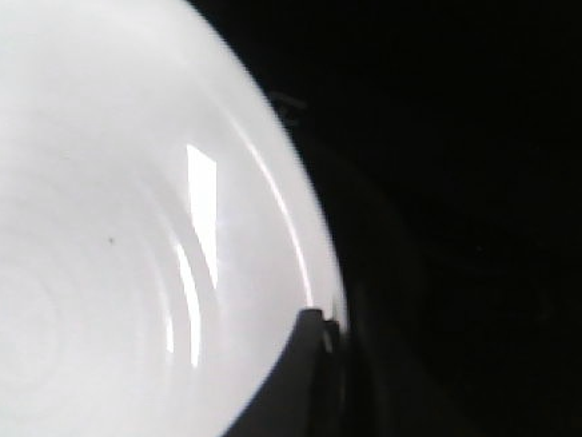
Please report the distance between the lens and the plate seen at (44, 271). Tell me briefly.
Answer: The plate seen at (44, 271) sits 5.6 inches from the camera.
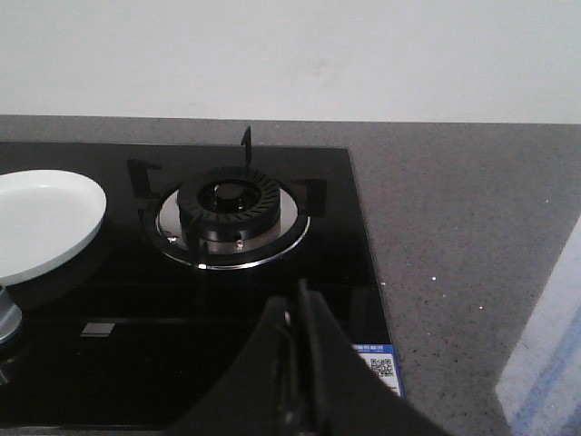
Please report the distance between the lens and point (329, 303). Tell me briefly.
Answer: Point (329, 303) sits 15.5 inches from the camera.
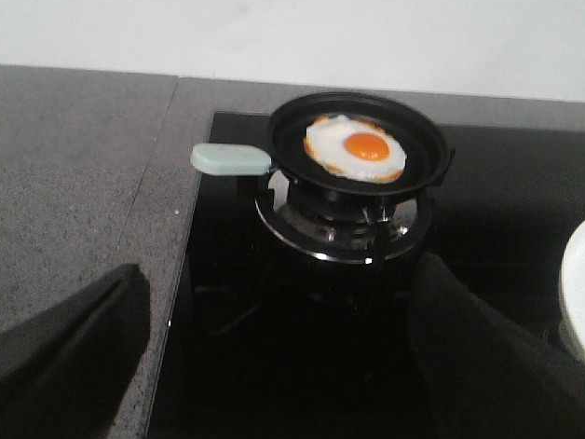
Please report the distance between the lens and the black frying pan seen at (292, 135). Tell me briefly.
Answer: The black frying pan seen at (292, 135) sits 16.7 inches from the camera.
